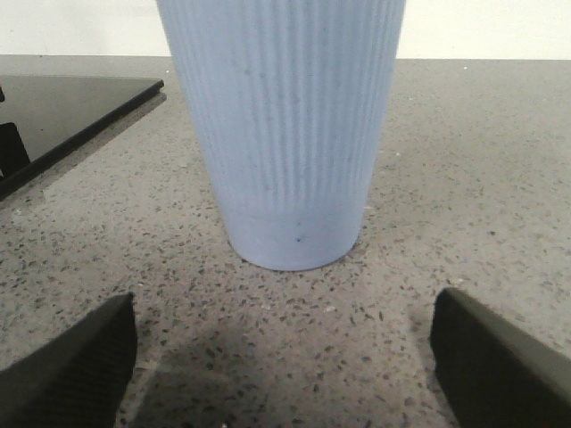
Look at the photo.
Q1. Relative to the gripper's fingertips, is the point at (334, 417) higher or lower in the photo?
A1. Lower

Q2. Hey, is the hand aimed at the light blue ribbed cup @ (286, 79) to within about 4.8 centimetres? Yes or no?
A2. No

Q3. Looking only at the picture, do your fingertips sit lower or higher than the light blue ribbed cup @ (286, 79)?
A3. Lower

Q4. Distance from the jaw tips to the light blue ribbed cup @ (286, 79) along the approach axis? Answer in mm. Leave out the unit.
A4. 19

